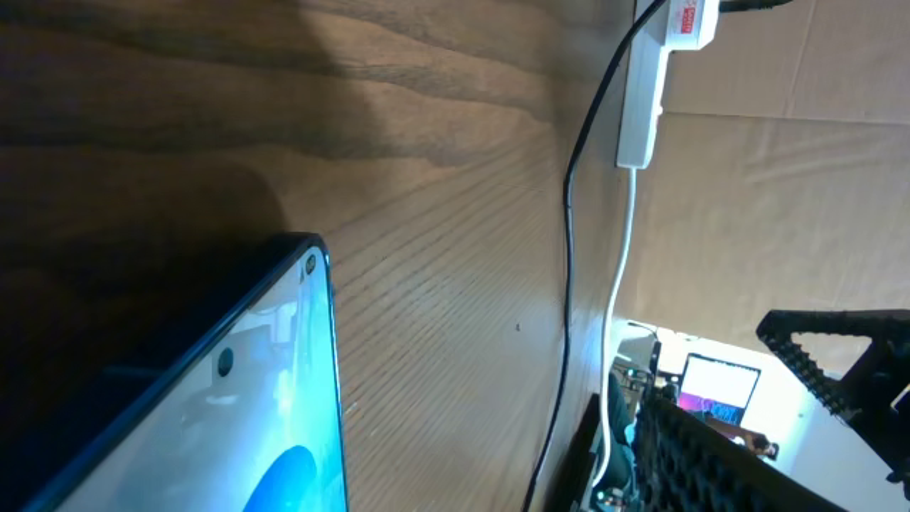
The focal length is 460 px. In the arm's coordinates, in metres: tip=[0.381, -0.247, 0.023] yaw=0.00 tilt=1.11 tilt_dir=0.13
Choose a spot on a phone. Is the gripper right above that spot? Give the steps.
Phone: at (225, 443)
Spot straight below the gripper: (320, 373)
Offset right in the picture ≈ -0.038 m
Offset up in the picture ≈ 0.017 m, after correcting for the viewing angle (in raw pixels, the point is below the landing spot)
Picture right, in the arm's axes = (cos(yaw), sin(yaw)) = (cos(0.00), sin(0.00)) = (1.000, 0.000)
Picture up, in the arm's axes = (-sin(yaw), cos(yaw)) = (0.000, 1.000)
Move = offset right × picture right + offset up × picture up = -0.038 × (1.000, 0.000) + 0.017 × (0.000, 1.000) = (-0.038, 0.017) m
Goal = tip + move = (0.381, -0.247) + (-0.038, 0.017) = (0.343, -0.230) m
Length of the move = √((-0.038)² + 0.017²) = 0.042 m
Lined up (within 0.02 m)? 0.042 ≥ 0.02, so no
